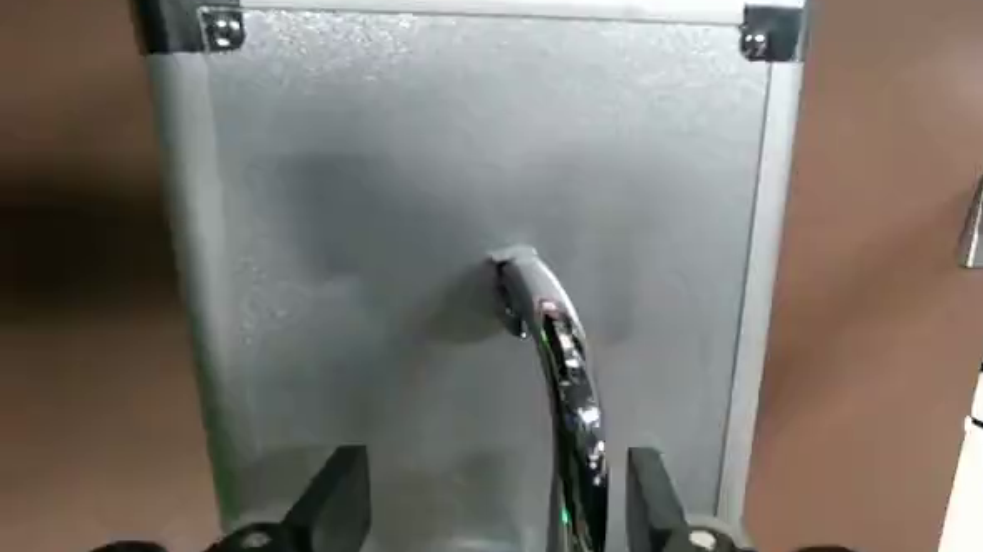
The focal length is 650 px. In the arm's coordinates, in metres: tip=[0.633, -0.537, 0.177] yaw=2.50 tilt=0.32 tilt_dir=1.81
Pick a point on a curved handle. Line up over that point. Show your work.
Curved handle: pixel (564, 389)
Going straight down, the gripper lands at: (487, 428)
Error right in the picture ≈ 0.010 m
Error up in the picture ≈ 0.032 m
Picture right, in the arm's axes = (cos(yaw), sin(yaw)) = (cos(2.50), sin(2.50)) = (-0.801, 0.598)
Picture up, in the arm's axes = (-sin(yaw), cos(yaw)) = (-0.598, -0.801)
Move = error right * picture right + error up * picture up = 0.010 * (-0.801, 0.598) + 0.032 * (-0.598, -0.801) = (-0.027, -0.020) m
New position = tip + move = (0.633, -0.537) + (-0.027, -0.020) = (0.606, -0.557) m
Distance to move = sqrt((-0.027)^2 + (-0.020)^2) = 0.034 m
Lined up already (within 0.02 m)? 0.034 >= 0.02, so no
